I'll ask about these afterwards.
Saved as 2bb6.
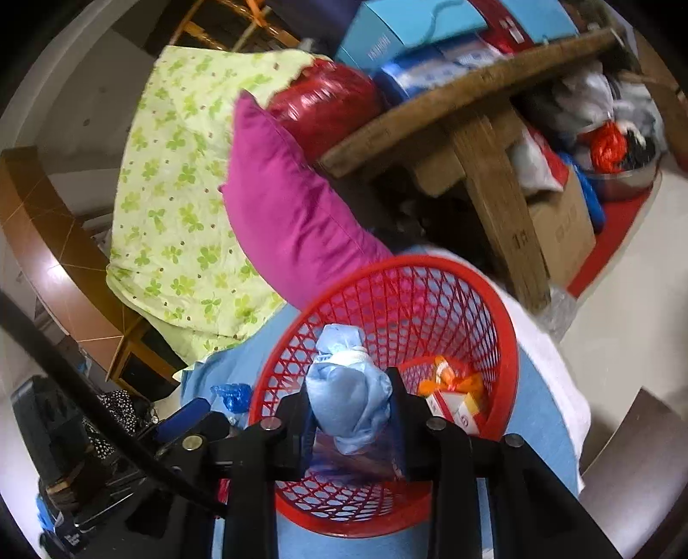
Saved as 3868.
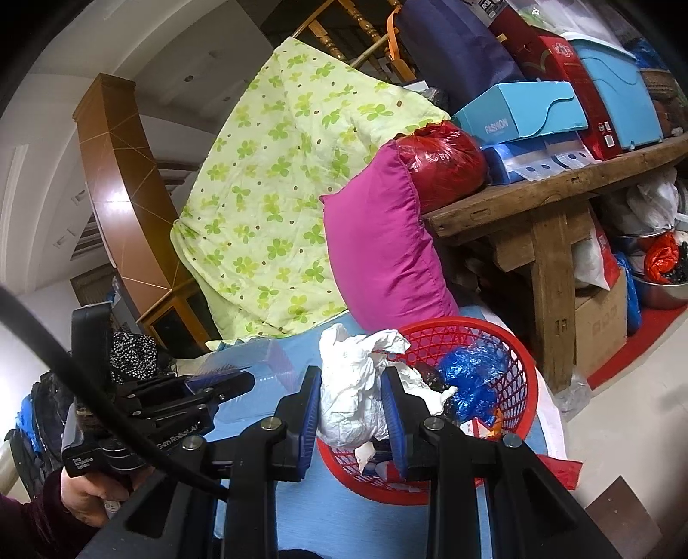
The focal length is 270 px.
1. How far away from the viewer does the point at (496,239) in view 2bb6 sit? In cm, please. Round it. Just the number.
43
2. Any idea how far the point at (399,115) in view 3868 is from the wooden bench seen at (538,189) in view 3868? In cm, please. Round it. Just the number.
41
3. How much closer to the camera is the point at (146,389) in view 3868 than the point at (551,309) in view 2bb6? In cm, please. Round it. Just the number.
35
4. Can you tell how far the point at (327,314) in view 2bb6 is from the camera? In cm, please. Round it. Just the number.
29
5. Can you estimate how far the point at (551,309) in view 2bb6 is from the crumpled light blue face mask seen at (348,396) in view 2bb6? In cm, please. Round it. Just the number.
66
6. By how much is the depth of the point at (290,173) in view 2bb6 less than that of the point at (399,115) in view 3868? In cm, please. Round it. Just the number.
29
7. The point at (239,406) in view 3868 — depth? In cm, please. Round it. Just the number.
22
